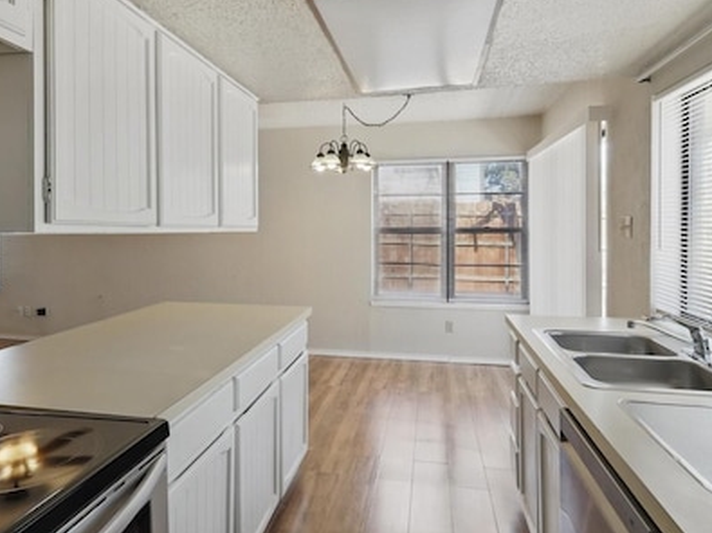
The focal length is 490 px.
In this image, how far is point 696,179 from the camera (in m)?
2.30

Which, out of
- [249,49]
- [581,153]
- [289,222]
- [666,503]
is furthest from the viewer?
[289,222]

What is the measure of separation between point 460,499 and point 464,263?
9.41 feet

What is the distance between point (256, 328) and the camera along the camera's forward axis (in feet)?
7.48

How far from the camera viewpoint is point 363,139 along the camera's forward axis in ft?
16.9

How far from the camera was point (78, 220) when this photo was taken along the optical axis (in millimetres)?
1444

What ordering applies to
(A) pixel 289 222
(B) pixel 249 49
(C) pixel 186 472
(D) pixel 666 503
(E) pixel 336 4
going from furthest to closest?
(A) pixel 289 222
(B) pixel 249 49
(E) pixel 336 4
(C) pixel 186 472
(D) pixel 666 503

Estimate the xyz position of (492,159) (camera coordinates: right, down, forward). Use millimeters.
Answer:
(1353, -1100, 4983)

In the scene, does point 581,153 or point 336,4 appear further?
point 581,153

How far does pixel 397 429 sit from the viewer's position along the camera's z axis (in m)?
3.50

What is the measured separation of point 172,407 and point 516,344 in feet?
5.65

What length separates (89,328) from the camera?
2241mm

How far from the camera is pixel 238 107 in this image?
2743 millimetres

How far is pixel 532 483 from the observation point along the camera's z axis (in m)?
2.15

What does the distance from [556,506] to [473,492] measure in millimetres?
1045

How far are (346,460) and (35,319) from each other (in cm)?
457

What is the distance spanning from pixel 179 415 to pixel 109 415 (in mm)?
180

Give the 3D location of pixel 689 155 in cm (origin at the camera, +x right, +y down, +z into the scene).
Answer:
(151, -52, 234)

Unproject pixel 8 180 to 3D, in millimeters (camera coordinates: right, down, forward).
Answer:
(-970, -239, 1258)

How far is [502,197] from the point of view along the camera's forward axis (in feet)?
16.6

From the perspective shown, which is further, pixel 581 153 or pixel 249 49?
pixel 581 153

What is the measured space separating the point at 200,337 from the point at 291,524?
3.32 ft

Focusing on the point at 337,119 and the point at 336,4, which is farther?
the point at 337,119
